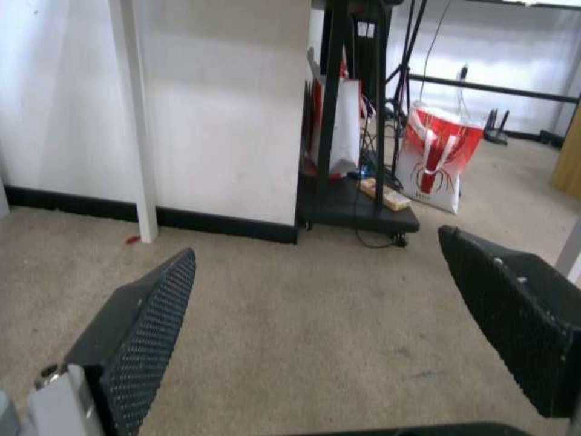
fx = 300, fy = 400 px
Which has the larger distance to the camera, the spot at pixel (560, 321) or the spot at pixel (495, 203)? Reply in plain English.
Between the spot at pixel (560, 321) and the spot at pixel (495, 203), the greater distance from the camera belongs to the spot at pixel (495, 203).
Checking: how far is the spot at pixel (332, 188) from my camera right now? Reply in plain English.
The depth of the spot at pixel (332, 188) is 108.4 cm.
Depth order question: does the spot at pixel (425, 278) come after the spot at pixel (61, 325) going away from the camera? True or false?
true
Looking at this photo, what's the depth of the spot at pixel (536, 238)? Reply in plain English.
Looking through the camera, the spot at pixel (536, 238) is about 118.0 cm away.
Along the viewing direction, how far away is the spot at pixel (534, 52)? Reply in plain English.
In camera coordinates, the spot at pixel (534, 52) has a depth of 254.6 cm.
